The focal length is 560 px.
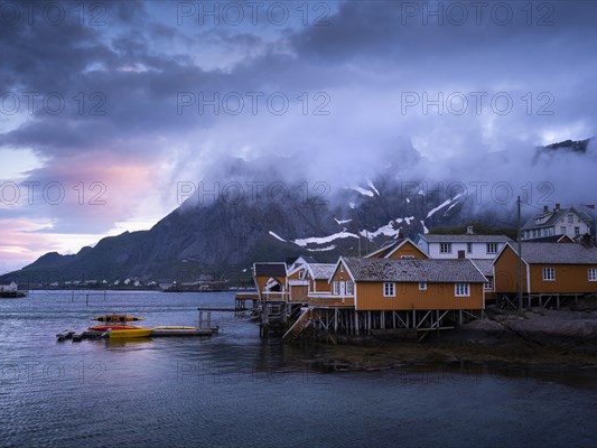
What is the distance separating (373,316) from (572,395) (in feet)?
78.4

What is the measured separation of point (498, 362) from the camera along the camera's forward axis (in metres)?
43.7

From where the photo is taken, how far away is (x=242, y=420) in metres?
28.2

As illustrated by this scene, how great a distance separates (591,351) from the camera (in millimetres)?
44113

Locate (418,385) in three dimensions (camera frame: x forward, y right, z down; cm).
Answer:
(3551, 755, 1021)

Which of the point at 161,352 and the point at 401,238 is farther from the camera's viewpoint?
the point at 401,238

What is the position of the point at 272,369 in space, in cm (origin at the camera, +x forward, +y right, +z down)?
(4262, -196, 1105)

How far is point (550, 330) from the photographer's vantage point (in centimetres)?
4733

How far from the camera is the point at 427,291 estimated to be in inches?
2106

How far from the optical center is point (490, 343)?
49.0 metres

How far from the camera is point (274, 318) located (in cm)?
7320

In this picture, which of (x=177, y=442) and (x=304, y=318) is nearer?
(x=177, y=442)

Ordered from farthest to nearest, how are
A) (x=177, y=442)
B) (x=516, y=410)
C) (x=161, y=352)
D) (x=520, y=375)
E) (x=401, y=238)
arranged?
(x=401, y=238) > (x=161, y=352) > (x=520, y=375) > (x=516, y=410) > (x=177, y=442)

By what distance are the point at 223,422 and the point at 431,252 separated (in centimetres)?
4980

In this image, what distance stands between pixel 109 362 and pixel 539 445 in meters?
35.5

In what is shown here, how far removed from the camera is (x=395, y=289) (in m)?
52.7

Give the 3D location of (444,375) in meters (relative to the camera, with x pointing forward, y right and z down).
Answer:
(38.78, 10.01, 10.45)

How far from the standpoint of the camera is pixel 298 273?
253ft

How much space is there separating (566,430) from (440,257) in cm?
4708

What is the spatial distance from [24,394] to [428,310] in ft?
116

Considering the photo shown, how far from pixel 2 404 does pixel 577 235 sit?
7484 cm

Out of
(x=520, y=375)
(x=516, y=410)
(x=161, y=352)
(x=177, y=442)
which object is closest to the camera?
(x=177, y=442)
